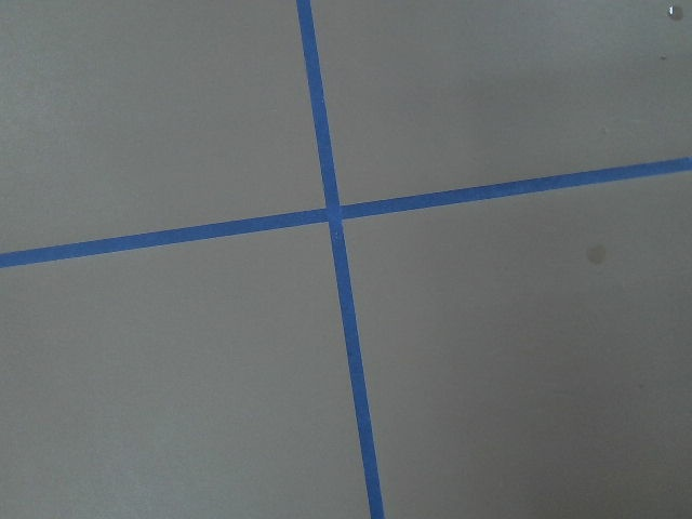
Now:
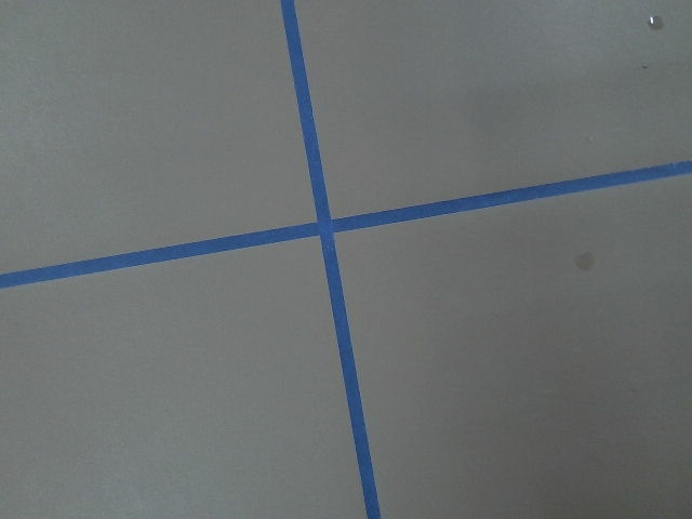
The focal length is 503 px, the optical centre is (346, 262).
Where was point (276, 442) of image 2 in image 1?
[279, 431]
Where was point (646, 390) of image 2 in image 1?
[654, 387]
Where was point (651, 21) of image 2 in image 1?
[670, 11]
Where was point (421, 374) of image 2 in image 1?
[427, 365]
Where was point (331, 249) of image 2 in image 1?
[339, 235]
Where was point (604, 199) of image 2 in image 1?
[618, 192]
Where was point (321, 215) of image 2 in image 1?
[330, 201]
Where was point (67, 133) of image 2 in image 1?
[72, 111]
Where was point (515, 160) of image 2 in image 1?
[528, 150]
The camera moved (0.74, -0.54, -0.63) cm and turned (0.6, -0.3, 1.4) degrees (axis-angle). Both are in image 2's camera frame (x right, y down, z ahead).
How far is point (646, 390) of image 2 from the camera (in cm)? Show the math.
In image 1: (654, 387)
Lens distortion: small
Without the rotation = (654, 387) rotated by (-0.6, 0.3, -1.4) degrees = (661, 385)
Parallax in x = 661 - 646 = 15 px
Pixels from centre = 661 - 346 = 315 px
Depth = (focal length × move right - pixels from centre × move ahead) / parallax = (503 × 0.74 - 315 × (-0.63)) / 15 = (372.22 - (-198.45)) / 15 = 570.67 / 15 = 38.0 cm
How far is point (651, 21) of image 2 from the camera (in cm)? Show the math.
In image 1: (670, 11)
Lens distortion: small
Without the rotation = (670, 11) rotated by (-0.6, 0.3, -1.4) degrees = (666, 9)
Parallax in x = 666 - 651 = 15 px
Pixels from centre = 666 - 346 = 320 px
Depth = (focal length × move right - pixels from centre × move ahead) / parallax = (503 × 0.74 - 320 × (-0.63)) / 15 = (372.22 - (-201.6)) / 15 = 573.82 / 15 = 38.3 cm
